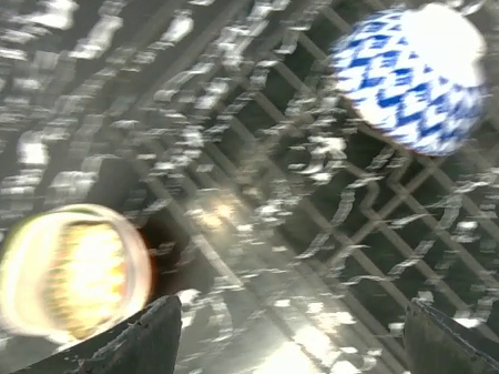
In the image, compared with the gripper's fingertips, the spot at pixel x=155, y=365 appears lower.
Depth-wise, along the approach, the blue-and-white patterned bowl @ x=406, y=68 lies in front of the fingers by 18 cm.
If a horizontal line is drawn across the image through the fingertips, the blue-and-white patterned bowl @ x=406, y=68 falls above it.
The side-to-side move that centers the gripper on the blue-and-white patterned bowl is 7 cm right.
